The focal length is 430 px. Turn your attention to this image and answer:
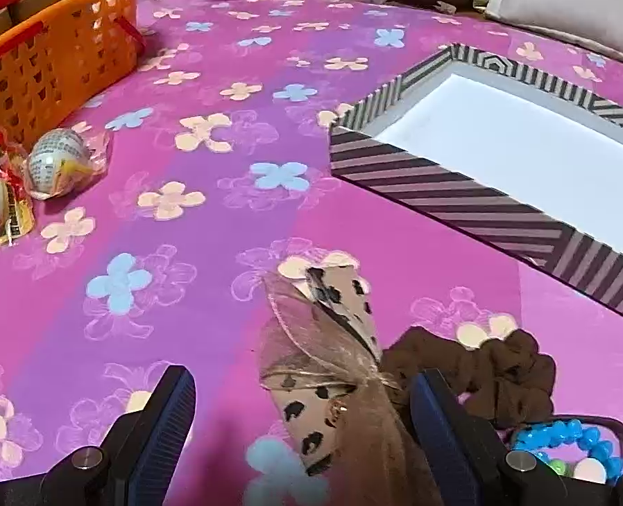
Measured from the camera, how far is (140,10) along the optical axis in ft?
1.83

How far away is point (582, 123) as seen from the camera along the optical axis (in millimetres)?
333

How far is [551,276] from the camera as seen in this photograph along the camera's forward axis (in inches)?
8.40

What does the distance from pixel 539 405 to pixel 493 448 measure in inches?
3.57

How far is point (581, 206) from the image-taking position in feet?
0.83

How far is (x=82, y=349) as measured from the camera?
18.7 cm

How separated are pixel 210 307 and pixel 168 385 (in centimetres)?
10.4

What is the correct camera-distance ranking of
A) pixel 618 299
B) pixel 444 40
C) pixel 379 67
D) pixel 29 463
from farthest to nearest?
pixel 444 40, pixel 379 67, pixel 618 299, pixel 29 463

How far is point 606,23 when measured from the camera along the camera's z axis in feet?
2.10

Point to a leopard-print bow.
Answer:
[342, 397]

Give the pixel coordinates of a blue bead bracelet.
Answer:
[564,439]

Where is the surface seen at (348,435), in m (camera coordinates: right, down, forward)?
(0.012, 0.060, 0.131)

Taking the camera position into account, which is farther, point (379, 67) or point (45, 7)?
point (379, 67)

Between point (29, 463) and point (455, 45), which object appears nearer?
point (29, 463)

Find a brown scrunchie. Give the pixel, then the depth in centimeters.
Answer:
(495, 369), 15.6 centimeters

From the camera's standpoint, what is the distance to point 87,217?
0.842 feet

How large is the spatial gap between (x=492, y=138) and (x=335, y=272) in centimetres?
20.7

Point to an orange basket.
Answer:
(30, 57)

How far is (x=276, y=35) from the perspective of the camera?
1.634ft

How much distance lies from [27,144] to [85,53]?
11.8cm

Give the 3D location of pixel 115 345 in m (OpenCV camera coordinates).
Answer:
(-0.095, 0.044, 0.189)
